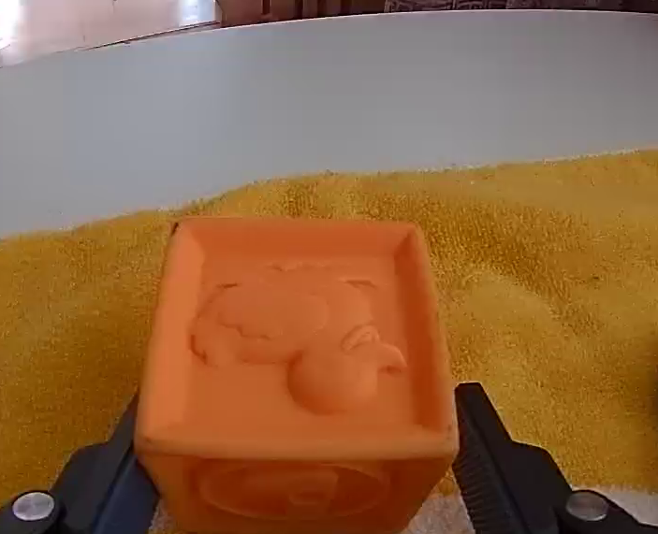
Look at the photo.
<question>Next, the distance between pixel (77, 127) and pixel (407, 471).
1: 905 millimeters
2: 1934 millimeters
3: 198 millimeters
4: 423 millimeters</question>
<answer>3</answer>
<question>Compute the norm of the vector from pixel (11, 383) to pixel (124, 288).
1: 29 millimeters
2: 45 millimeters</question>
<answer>2</answer>
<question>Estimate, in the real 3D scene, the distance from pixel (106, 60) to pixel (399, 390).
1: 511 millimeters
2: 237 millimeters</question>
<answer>2</answer>
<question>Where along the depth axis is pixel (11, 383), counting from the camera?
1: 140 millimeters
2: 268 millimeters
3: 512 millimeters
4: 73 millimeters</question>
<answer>1</answer>
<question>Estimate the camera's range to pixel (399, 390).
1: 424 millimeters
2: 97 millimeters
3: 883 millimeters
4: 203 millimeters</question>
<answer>2</answer>
